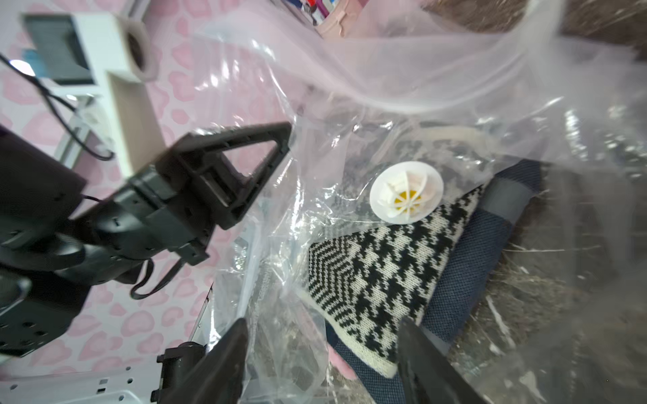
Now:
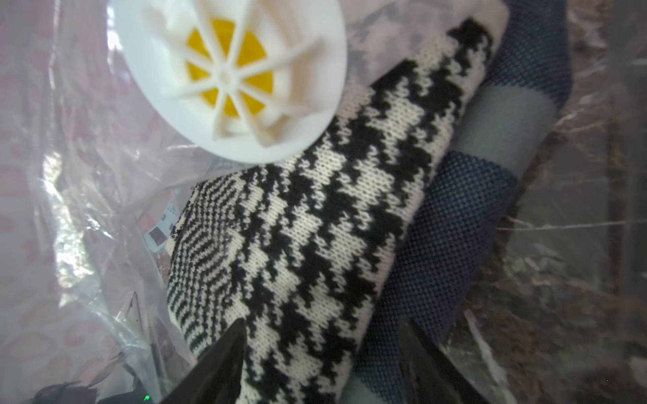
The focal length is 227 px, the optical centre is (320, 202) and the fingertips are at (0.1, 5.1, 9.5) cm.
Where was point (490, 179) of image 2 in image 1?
[497, 224]
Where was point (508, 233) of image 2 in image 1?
[512, 253]
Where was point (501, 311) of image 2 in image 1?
[507, 296]
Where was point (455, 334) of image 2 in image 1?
[480, 309]
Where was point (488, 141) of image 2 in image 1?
[497, 204]
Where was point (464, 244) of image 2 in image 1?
[484, 255]
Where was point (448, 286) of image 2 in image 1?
[475, 276]
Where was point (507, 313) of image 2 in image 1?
[510, 297]
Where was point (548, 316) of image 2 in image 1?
[532, 298]
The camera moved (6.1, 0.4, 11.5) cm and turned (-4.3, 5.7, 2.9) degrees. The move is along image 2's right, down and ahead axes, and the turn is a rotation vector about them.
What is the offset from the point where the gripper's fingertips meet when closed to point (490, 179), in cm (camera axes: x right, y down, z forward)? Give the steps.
Match in image 1: (497, 224)
Lens distortion: small, but non-square pixels can throw off triangulation
Depth by eye: about 9.5 cm
Right of the camera = (x - centre x) * depth / focal length = (490 - 320) * 9.5 / 227 = 7.1 cm
Down from the camera = (y - centre y) * depth / focal length = (179 - 202) * 9.5 / 227 = -1.0 cm
From the fingertips = (right, down, depth) - fingertips = (7.1, -1.0, 9.5) - (0.1, 5.1, 9.5) = (7.0, -6.1, 0.0) cm
If I closed now, would that point be between the fingertips? no
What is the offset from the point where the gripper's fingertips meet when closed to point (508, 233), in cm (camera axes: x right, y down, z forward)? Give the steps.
Match in image 1: (512, 253)
Lens distortion: small
Corrected for the turn = (512, 253) rotated by (4.3, -5.7, -2.9) degrees = (476, 224)
Parallax in x = 476 - 508 = -32 px
Pixels from centre = 476 - 320 = 156 px
Depth = (focal length * move right - pixels from centre * move ahead) / parallax = (227 * 6.1 - 156 * 11.5) / (-32) = (1384.7 - 1794) / (-32) = -409.3 / (-32) = 12.8 cm
Right of the camera = (x - centre x) * depth / focal length = (508 - 320) * 12.8 / 227 = 10.6 cm
Down from the camera = (y - centre y) * depth / focal length = (233 - 202) * 12.8 / 227 = 1.7 cm
From the fingertips = (right, down, depth) - fingertips = (10.6, 1.7, 12.8) - (0.1, 5.1, 9.5) = (10.5, -3.4, 3.3) cm
If I closed now, would that point be between the fingertips? no
